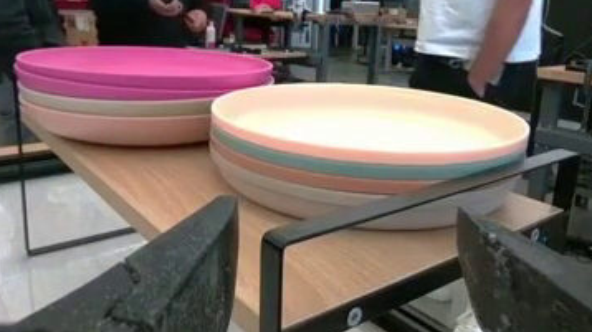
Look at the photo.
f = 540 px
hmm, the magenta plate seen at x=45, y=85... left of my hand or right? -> left
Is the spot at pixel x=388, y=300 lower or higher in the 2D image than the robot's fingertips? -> Lower.
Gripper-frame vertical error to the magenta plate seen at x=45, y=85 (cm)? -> down: 4.2
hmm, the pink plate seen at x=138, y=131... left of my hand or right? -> left
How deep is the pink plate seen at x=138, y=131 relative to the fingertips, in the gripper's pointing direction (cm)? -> 22.4
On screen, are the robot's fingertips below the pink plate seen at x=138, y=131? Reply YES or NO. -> YES.
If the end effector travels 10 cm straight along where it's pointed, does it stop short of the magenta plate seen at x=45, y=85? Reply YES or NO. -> YES.
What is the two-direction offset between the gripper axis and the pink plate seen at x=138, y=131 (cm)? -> left: 10.7 / down: 6.9
